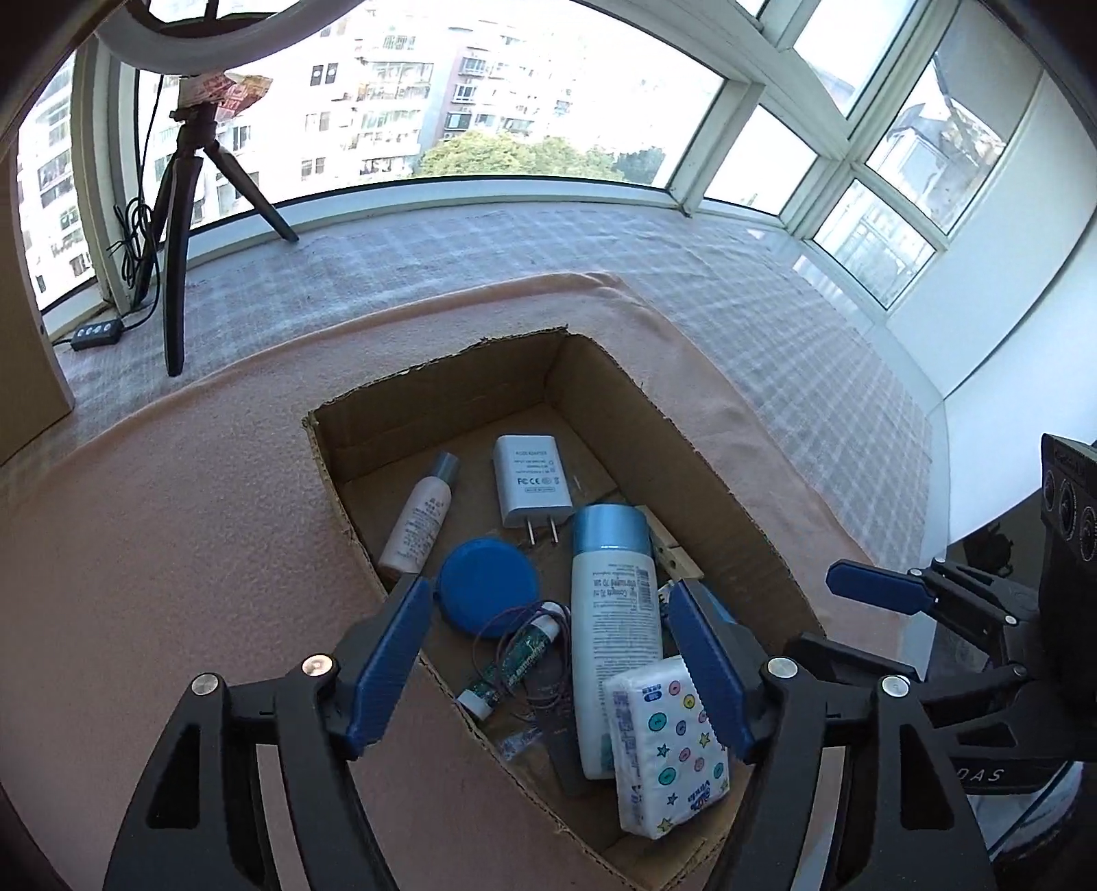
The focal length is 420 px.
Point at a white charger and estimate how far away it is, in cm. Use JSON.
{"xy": [532, 480], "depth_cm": 22.0}
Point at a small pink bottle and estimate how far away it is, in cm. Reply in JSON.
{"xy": [419, 521], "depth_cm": 19.2}
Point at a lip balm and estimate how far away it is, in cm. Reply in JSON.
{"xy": [522, 652], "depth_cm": 18.1}
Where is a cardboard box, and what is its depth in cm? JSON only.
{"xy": [686, 446], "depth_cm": 22.4}
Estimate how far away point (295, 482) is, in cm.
20.6
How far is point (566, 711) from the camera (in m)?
0.180
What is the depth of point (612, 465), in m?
0.266
